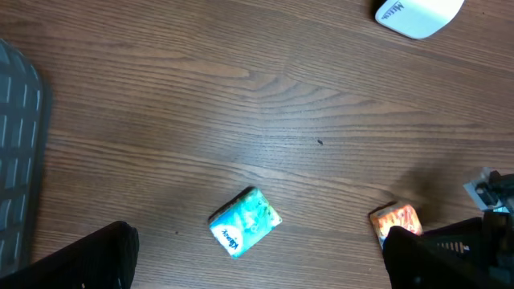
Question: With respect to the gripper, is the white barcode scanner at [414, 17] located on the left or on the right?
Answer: Right, no doubt.

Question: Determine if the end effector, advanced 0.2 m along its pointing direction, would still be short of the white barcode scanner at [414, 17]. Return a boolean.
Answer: true

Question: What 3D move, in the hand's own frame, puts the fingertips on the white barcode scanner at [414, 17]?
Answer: Move the gripper 20.8 cm to the right, 7.4 cm up and 31.3 cm forward.

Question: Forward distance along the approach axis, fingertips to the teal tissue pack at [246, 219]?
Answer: 16.9 cm along the approach axis.

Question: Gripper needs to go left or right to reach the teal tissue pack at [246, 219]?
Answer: Left.

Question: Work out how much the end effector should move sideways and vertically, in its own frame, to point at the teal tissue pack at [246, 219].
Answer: To center the teal tissue pack at [246, 219] on the tool axis, the gripper moves 1.3 cm to the left and 14.3 cm down.

